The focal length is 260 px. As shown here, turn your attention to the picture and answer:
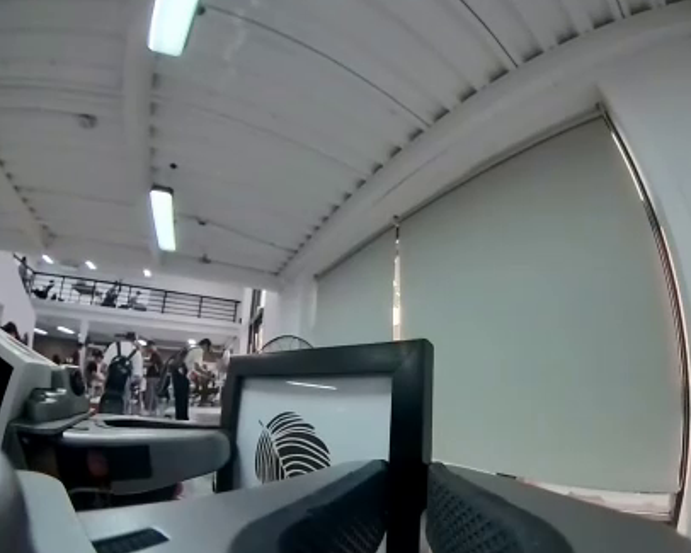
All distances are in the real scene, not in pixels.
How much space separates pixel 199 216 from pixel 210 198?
46.4cm

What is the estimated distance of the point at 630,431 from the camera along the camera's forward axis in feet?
2.04

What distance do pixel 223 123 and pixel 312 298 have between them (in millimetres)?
2683

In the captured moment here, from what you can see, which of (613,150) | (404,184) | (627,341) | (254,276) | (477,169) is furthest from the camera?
(254,276)

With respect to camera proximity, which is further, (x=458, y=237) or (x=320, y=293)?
(x=320, y=293)

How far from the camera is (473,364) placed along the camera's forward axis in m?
1.57

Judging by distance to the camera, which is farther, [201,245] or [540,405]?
[201,245]

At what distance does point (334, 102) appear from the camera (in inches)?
80.30

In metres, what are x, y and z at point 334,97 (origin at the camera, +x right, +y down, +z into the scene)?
(-0.140, -1.448, 1.998)

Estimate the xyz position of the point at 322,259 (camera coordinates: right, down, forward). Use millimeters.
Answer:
(-334, -248, 3841)

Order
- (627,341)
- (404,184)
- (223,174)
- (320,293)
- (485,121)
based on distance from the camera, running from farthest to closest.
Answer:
(320,293), (223,174), (404,184), (485,121), (627,341)

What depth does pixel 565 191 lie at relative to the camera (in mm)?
1282

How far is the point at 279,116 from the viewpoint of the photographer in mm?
2189

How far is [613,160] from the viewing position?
103.1cm

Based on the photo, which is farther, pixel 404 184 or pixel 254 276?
pixel 254 276

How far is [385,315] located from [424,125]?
5.953 feet

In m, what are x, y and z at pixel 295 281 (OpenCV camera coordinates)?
(-0.858, 0.077, 4.511)

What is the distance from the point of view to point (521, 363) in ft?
4.19

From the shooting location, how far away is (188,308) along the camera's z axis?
7170 mm

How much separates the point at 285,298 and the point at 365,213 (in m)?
2.57

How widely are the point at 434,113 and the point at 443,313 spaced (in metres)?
1.69

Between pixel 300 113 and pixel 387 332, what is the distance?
2.14 metres

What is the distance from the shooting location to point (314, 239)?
379.0 cm
